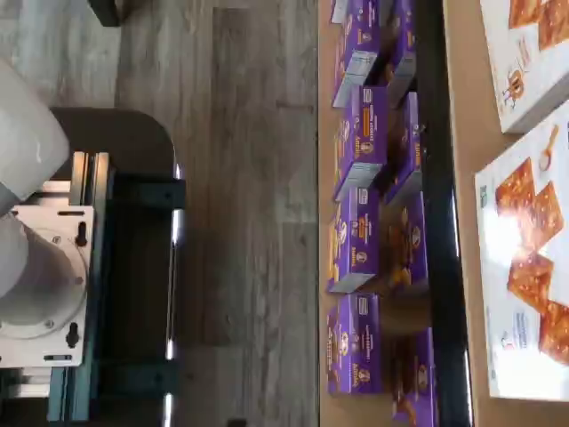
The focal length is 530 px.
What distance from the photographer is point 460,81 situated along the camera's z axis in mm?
360

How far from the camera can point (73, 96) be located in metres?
1.043
